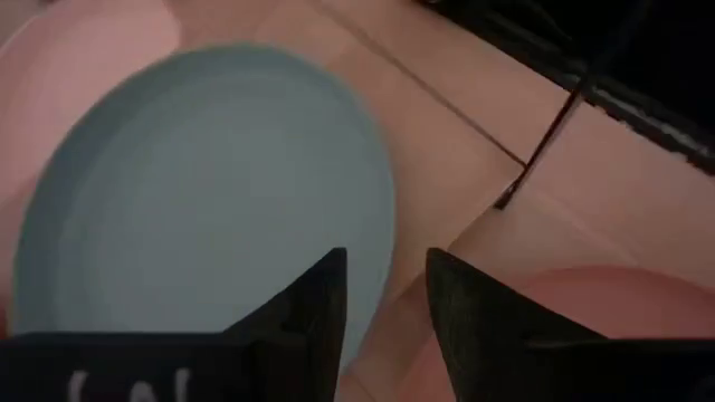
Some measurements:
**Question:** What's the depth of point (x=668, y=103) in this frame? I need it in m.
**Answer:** 0.195 m

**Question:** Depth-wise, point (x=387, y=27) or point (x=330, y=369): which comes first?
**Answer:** point (x=330, y=369)

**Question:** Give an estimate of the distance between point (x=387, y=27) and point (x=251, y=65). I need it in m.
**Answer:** 0.109 m

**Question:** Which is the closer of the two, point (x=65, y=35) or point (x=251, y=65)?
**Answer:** point (x=251, y=65)

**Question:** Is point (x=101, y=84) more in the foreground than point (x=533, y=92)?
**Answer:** no

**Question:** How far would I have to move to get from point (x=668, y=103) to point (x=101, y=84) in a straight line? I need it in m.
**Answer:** 0.385 m

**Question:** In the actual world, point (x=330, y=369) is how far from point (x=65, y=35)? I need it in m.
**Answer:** 0.387 m

